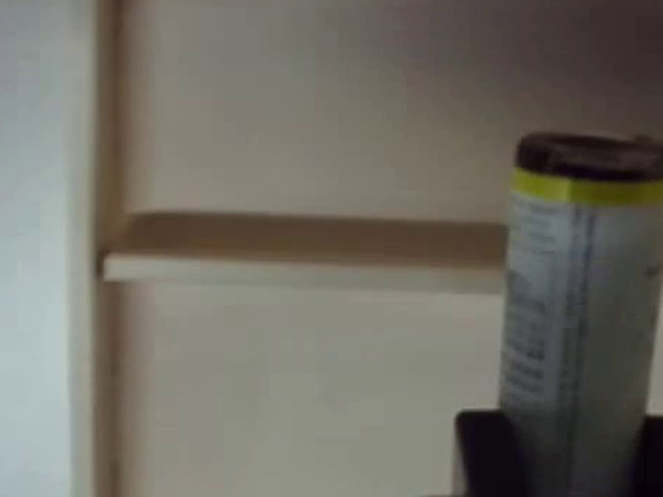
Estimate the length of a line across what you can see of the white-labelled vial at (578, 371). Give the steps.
True size ≈ 2.4 cm
Endpoints: (500, 362), (650, 381)
Size in the image = √((650 - 500)² + (381 - 362)²) = 151 px
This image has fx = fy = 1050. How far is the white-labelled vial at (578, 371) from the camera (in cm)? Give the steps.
Distance = focal length · true size / size in the image = 1050 · 2.4 / 151 = 16.7 cm
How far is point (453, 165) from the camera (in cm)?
28.2
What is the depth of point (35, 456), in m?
0.297
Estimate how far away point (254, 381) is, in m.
0.294
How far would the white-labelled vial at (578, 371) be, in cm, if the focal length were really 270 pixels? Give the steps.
Distance = focal length · true size / size in the image = 270 · 2.4 / 151 = 4.3 cm
